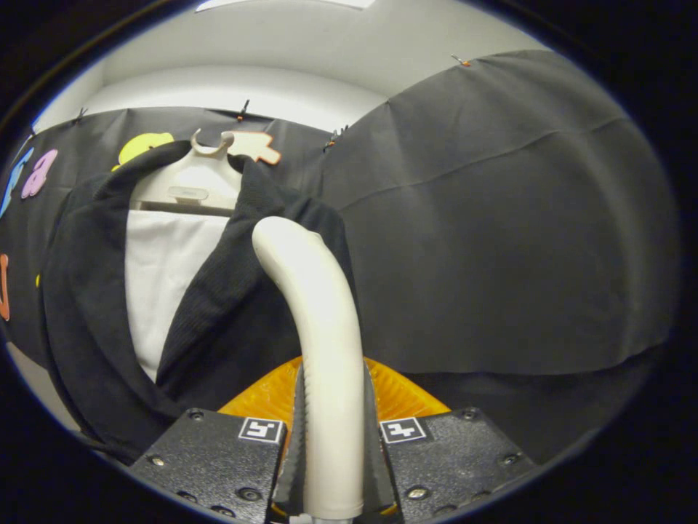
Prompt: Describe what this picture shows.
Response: A gripper holds a curved, cream-coloured piece in front of a dark garment on a pale torso-like form, with black sheeting hung behind it.

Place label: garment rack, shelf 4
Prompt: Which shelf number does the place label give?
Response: The label gives shelf 4.

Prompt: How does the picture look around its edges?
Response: The edges fade to black in a rounded shape, as with a wide fisheye lens.

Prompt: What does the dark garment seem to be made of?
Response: Knitted or woven fabric

Prompt: depth of the spot at column 214, row 367
I need it in inches.
Response: The range from the camera to the spot at column 214, row 367 is 6.2 inches.

